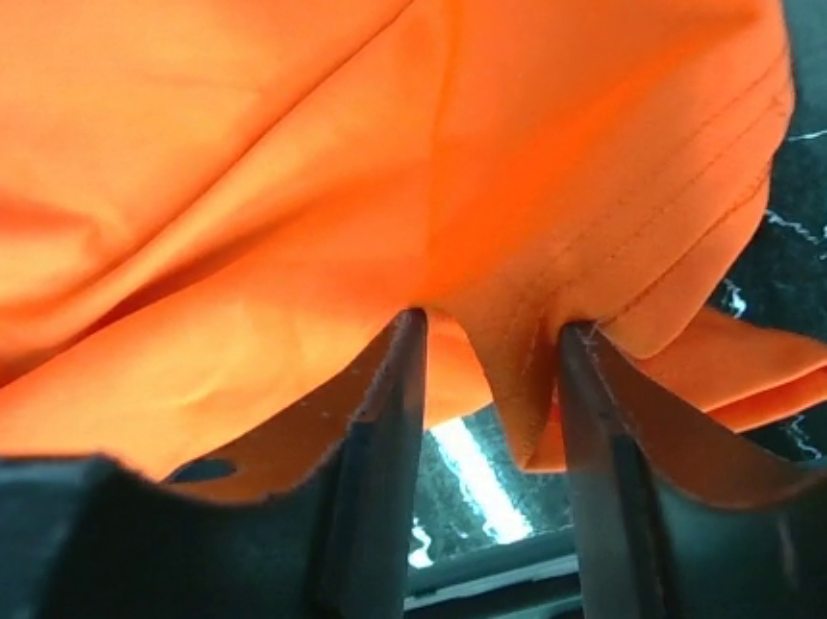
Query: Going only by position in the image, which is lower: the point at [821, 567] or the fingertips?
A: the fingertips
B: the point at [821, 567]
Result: B
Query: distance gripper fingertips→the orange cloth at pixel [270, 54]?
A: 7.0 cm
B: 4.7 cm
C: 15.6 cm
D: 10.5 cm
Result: D
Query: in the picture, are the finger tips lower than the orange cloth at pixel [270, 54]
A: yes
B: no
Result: A
